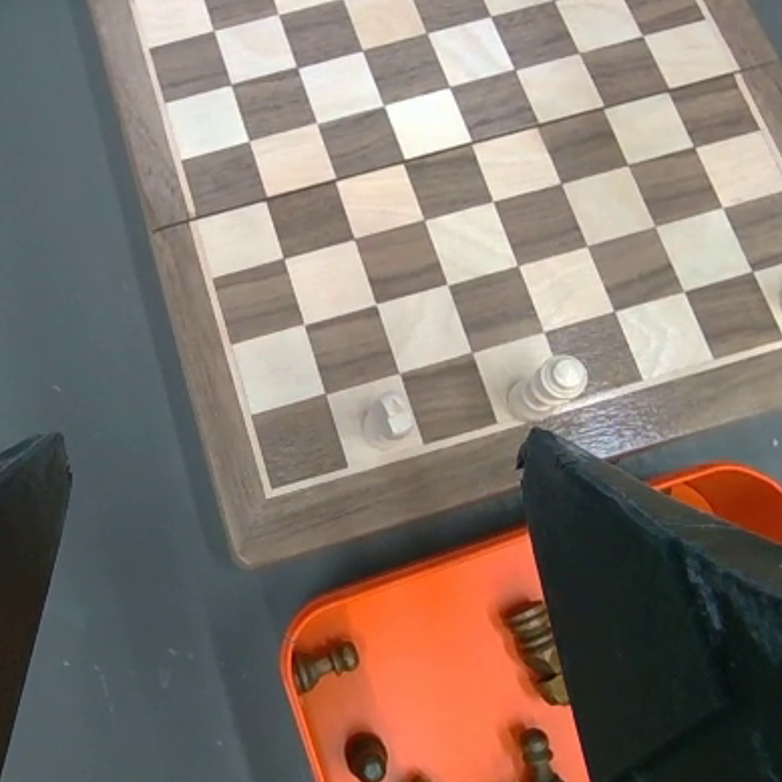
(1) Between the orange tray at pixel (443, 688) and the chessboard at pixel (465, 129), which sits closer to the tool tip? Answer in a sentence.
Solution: The orange tray is closer.
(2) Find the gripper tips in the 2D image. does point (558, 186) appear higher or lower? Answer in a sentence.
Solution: In the 2D image, point (558, 186) appears higher than the gripper tips.
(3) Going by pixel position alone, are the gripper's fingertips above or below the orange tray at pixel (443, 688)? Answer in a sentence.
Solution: In the picture, the gripper's fingertips are above the orange tray at pixel (443, 688).
